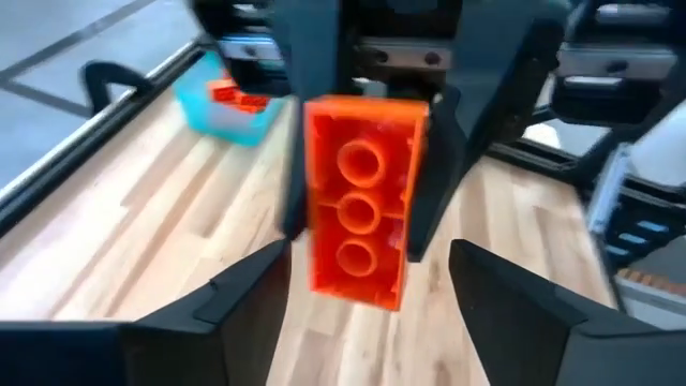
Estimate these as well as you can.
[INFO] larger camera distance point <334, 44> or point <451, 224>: Point <451, 224>
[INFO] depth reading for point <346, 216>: 10.8 centimeters
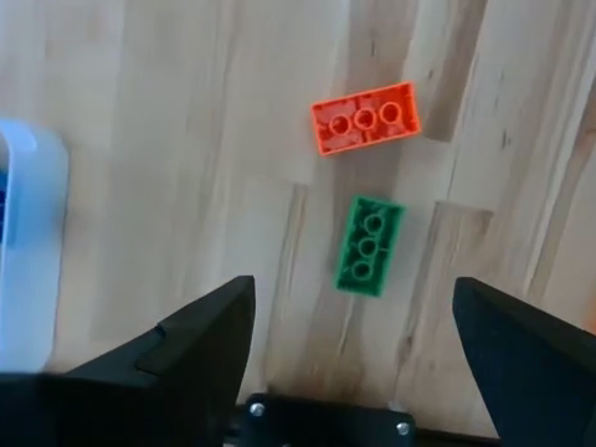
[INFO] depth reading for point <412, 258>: 28.6 centimeters
